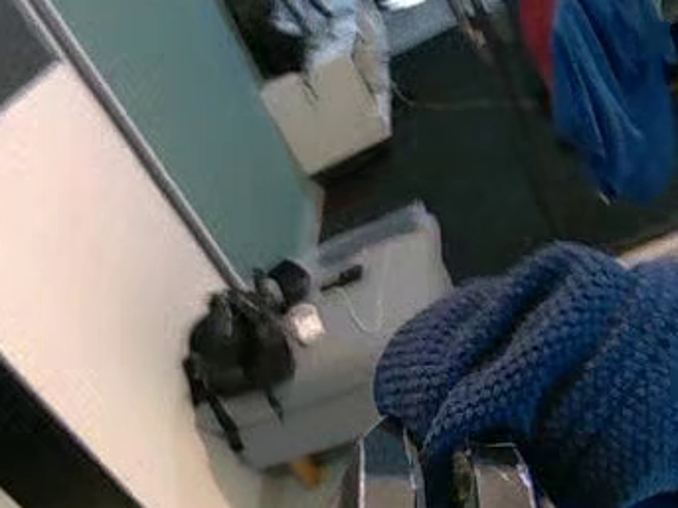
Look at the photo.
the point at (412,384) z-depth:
9.6 centimeters
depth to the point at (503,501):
7.7 centimeters
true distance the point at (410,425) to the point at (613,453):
2.4 centimeters
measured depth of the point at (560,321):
9.3 centimeters
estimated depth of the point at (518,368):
9.2 centimeters
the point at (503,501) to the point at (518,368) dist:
1.9 centimeters
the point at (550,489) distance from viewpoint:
9.6 centimeters
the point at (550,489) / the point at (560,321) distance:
2.1 centimeters
